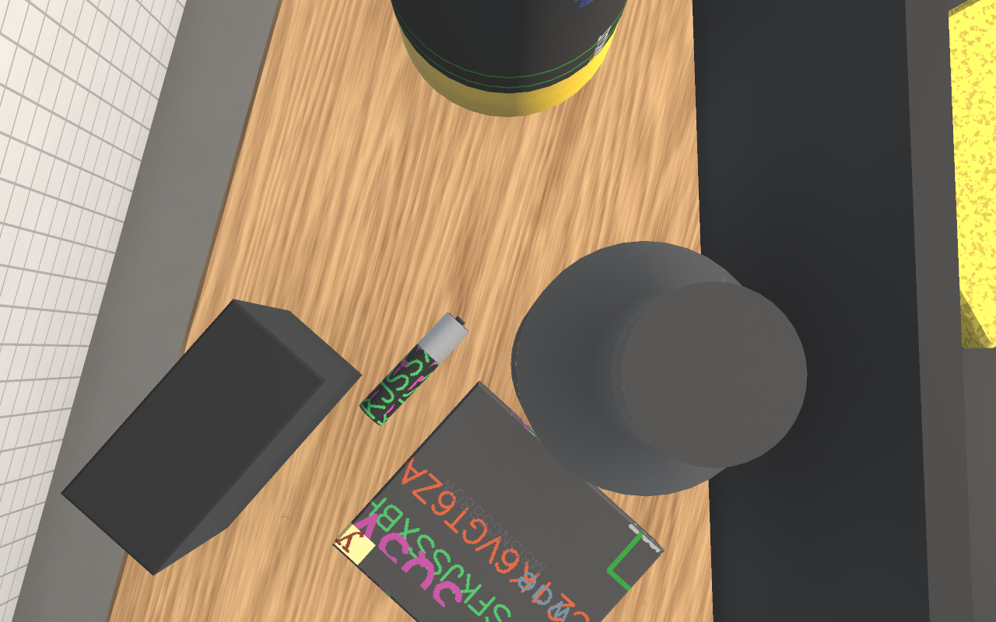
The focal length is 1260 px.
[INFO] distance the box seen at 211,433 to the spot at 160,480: 1.8 centimeters.
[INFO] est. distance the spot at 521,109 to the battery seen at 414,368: 9.5 centimeters.
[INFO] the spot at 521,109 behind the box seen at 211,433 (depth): 8.6 centimeters.
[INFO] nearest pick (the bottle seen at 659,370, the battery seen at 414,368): The bottle.
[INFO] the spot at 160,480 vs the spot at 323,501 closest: The spot at 160,480.
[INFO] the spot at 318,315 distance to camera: 43.3 centimeters.
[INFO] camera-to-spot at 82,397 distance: 126.2 centimeters.
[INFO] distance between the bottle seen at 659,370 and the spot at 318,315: 24.8 centimeters.
